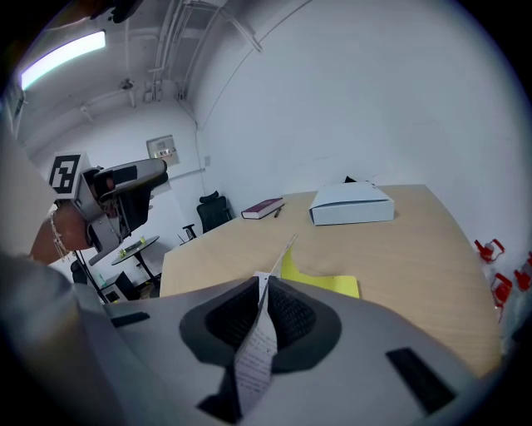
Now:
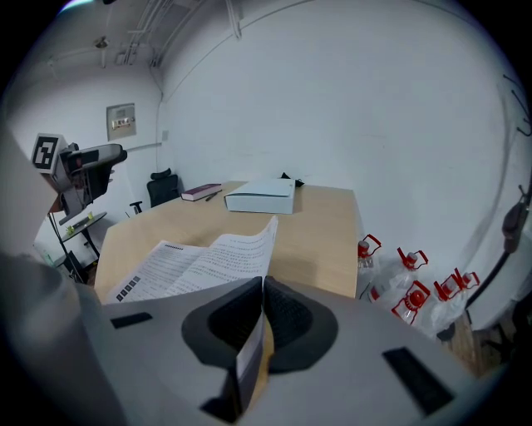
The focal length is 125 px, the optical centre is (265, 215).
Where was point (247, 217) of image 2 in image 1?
[344, 230]
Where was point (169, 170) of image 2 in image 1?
[216, 192]
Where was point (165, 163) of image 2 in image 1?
[212, 186]
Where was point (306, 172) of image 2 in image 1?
[372, 173]
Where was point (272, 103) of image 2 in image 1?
[319, 106]
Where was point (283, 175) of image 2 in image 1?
[347, 179]
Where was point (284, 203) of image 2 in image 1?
[385, 208]
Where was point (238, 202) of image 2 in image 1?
[327, 214]
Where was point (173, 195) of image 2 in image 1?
[226, 216]
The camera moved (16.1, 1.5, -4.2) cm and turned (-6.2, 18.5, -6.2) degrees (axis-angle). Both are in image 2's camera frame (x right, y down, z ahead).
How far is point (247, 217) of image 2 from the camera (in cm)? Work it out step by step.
Match in image 1: (344, 230)
Lens distortion: too large to triangulate
Depth by eye ≈ 40.4 cm
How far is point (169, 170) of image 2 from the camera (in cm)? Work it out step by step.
Match in image 1: (216, 192)
Lens distortion: too large to triangulate
Depth by eye ≈ 159.9 cm
